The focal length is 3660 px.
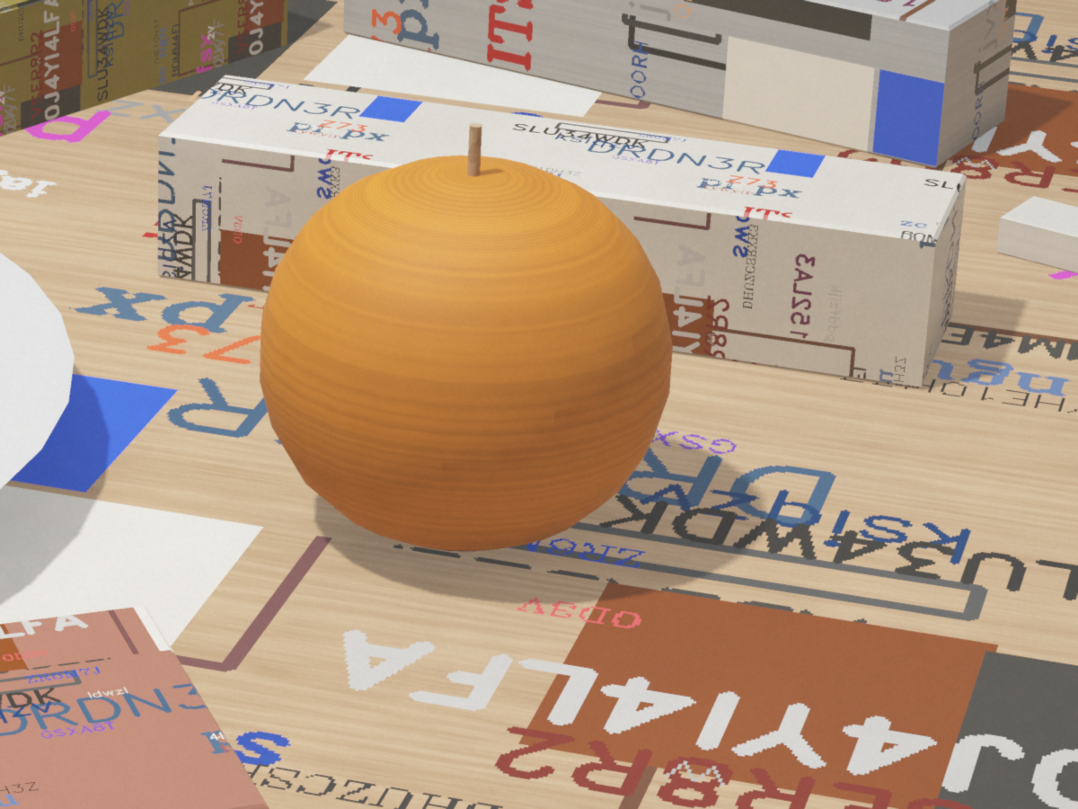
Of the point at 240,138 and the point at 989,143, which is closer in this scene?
the point at 240,138

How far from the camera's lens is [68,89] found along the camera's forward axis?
37.74 inches

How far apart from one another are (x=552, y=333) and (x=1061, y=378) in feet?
0.591

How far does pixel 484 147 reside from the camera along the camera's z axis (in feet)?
2.780

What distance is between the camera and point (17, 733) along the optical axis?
0.599 meters

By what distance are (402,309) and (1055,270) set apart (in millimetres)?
252

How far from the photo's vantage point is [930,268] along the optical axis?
2.658ft

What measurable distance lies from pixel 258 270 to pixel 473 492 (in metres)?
0.168

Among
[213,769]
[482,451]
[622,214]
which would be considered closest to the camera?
[213,769]

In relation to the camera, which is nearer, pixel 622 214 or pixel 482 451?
pixel 482 451

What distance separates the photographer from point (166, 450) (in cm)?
77.3

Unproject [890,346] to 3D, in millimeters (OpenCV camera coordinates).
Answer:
(79, -13, 820)

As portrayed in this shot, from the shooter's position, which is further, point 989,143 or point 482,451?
point 989,143

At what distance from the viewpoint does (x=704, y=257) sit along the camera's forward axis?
32.40 inches

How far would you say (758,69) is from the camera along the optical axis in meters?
0.972

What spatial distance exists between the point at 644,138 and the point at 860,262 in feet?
0.234

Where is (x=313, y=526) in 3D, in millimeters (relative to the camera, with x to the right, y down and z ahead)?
(-46, 25, 743)

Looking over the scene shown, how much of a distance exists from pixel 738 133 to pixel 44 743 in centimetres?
42.0

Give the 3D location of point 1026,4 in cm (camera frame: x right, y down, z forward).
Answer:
(14.5, -11.9, 109.1)

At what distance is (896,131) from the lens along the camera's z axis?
95.7cm

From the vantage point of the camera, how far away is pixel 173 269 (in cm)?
85.9

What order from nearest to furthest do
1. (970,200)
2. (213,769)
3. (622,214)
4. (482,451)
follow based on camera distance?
(213,769) < (482,451) < (622,214) < (970,200)

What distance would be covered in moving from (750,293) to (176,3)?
230 millimetres
